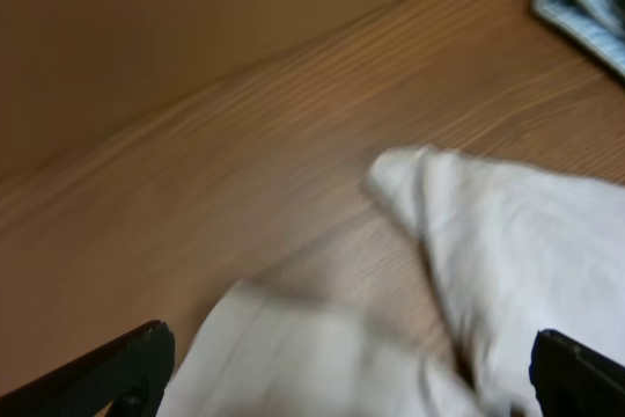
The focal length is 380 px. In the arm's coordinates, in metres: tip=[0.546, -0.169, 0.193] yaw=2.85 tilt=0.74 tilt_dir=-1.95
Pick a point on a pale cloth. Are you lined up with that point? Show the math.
Pale cloth: at (583, 256)
Where the gripper would land if it went straight down: (333, 326)
Gap right in the image ≈ 0.206 m
Gap up in the image ≈ 0.057 m
Image right, in the arm's axes = (cos(yaw), sin(yaw)) = (cos(2.85), sin(2.85)) = (-0.958, 0.287)
Image up, in the arm's axes = (-sin(yaw), cos(yaw)) = (-0.287, -0.958)
Move = gap right × image right + gap up × image up = 0.206 × (-0.958, 0.287) + 0.057 × (-0.287, -0.958) = (-0.214, 0.005) m
Goal = tip + move = (0.546, -0.169) + (-0.214, 0.005) = (0.332, -0.164) m
Distance to move = √((-0.214)² + 0.005²) = 0.214 m
Lined up (within 0.02 m)? 0.214 ≥ 0.02, so no
